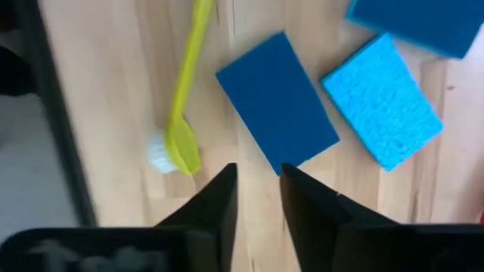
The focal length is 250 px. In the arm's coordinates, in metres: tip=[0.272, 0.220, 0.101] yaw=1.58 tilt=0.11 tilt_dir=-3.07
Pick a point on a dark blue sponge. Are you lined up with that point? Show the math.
Dark blue sponge: at (276, 102)
Spot straight below the gripper: (254, 127)
Offset right in the picture ≈ 0.018 m
Offset up in the picture ≈ 0.020 m
Picture right, in the arm's axes = (cos(yaw), sin(yaw)) = (cos(1.58), sin(1.58)) = (-0.009, 1.000)
Picture up, in the arm's axes = (-sin(yaw), cos(yaw)) = (-1.000, -0.009)
Move = offset right × picture right + offset up × picture up = 0.018 × (-0.009, 1.000) + 0.020 × (-1.000, -0.009) = (-0.020, 0.018) m
New position = tip + move = (0.272, 0.220) + (-0.020, 0.018) = (0.252, 0.238) m
Distance to move = √((-0.020)² + 0.018²) = 0.027 m
Lined up (within 0.02 m)? 0.027 ≥ 0.02, so no
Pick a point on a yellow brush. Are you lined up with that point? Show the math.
Yellow brush: at (181, 142)
Spot straight below the gripper: (254, 127)
Offset right in the picture ≈ -0.057 m
Offset up in the picture ≈ -0.009 m
Picture right, in the arm's axes = (cos(yaw), sin(yaw)) = (cos(1.58), sin(1.58)) = (-0.009, 1.000)
Picture up, in the arm's axes = (-sin(yaw), cos(yaw)) = (-1.000, -0.009)
Move = offset right × picture right + offset up × picture up = -0.057 × (-0.009, 1.000) + (-0.009) × (-1.000, -0.009) = (0.010, -0.057) m
New position = tip + move = (0.272, 0.220) + (0.010, -0.057) = (0.282, 0.163) m
Distance to move = √(0.010² + (-0.057)²) = 0.058 m
Lined up (within 0.02 m)? 0.058 ≥ 0.02, so no
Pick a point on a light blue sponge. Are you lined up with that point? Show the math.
Light blue sponge: at (382, 98)
Spot straight below the gripper: (254, 127)
Offset right in the picture ≈ 0.107 m
Offset up in the picture ≈ 0.023 m
Picture right, in the arm's axes = (cos(yaw), sin(yaw)) = (cos(1.58), sin(1.58)) = (-0.009, 1.000)
Picture up, in the arm's axes = (-sin(yaw), cos(yaw)) = (-1.000, -0.009)
Move = offset right × picture right + offset up × picture up = 0.107 × (-0.009, 1.000) + 0.023 × (-1.000, -0.009) = (-0.024, 0.107) m
New position = tip + move = (0.272, 0.220) + (-0.024, 0.107) = (0.248, 0.327) m
Distance to move = √((-0.024)² + 0.107²) = 0.110 m
Lined up (within 0.02 m)? 0.110 ≥ 0.02, so no
